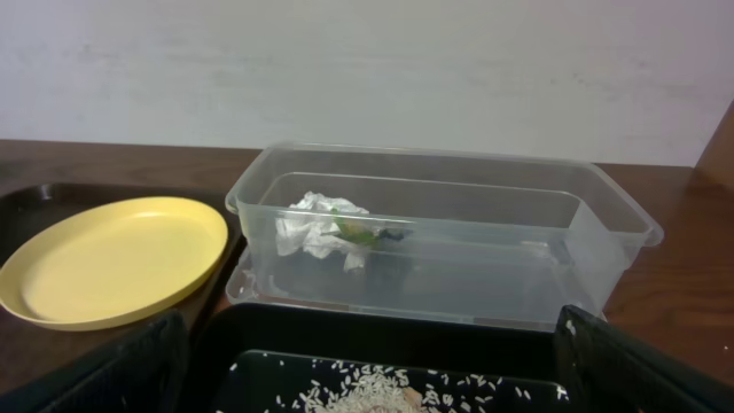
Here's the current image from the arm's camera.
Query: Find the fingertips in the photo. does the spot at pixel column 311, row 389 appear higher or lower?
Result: Lower
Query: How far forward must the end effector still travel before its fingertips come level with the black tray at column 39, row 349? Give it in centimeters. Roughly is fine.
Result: 13 centimeters
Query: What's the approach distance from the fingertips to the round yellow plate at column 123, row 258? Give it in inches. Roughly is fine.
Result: 9 inches
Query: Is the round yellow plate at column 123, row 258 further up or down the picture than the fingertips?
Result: Up
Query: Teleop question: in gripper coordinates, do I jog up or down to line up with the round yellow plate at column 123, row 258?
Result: Down
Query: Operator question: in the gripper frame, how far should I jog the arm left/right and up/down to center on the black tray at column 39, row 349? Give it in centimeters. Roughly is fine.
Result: Left: 24 centimeters, down: 14 centimeters
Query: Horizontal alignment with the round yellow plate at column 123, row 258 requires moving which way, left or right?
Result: Left
